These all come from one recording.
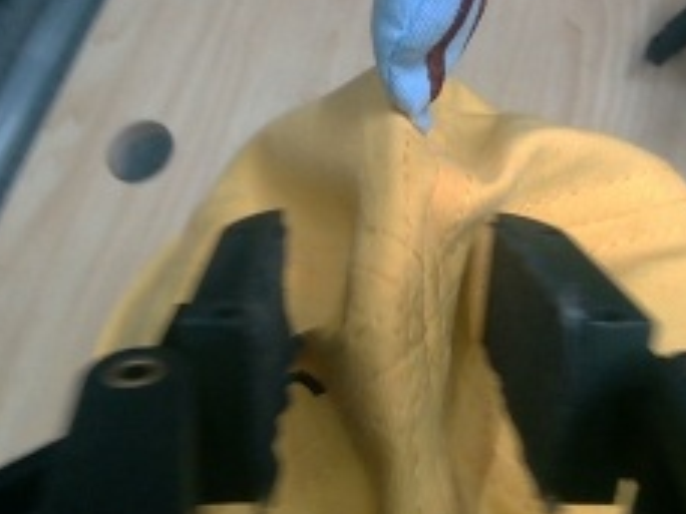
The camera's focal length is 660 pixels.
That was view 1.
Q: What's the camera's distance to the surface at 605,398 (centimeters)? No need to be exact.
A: 8 centimetres
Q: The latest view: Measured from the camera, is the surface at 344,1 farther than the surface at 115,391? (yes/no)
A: yes
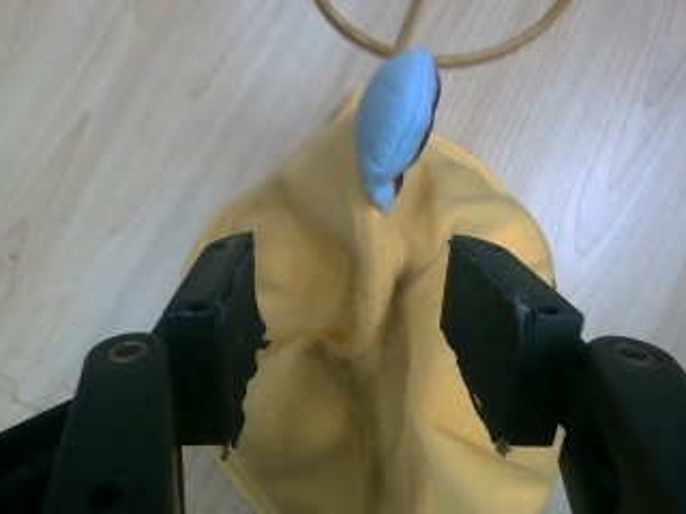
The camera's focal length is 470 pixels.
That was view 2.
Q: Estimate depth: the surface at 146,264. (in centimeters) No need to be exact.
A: 25 centimetres
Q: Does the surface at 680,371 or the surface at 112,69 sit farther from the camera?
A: the surface at 112,69
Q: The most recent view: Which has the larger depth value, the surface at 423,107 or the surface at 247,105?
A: the surface at 247,105
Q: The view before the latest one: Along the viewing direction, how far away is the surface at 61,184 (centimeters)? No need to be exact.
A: 46 centimetres
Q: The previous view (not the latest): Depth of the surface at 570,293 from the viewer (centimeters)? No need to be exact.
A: 8 centimetres
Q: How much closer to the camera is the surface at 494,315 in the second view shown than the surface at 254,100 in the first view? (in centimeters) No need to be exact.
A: 38 centimetres
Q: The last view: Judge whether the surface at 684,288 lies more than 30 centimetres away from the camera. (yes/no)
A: no
